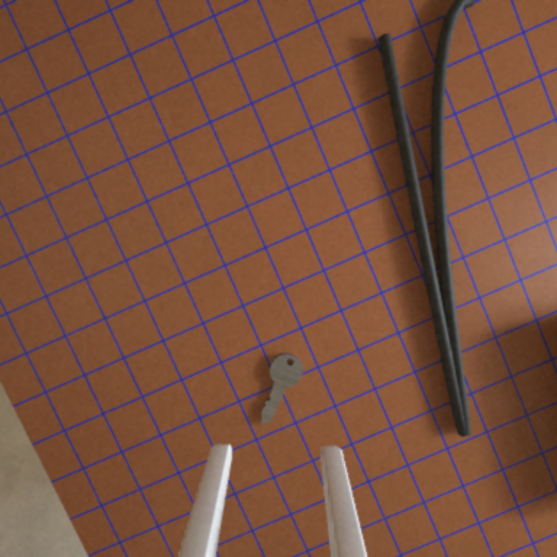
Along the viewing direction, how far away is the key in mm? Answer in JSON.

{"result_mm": 199}

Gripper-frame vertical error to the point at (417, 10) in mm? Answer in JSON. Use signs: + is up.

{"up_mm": 163}

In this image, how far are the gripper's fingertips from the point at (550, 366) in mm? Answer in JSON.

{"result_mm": 185}

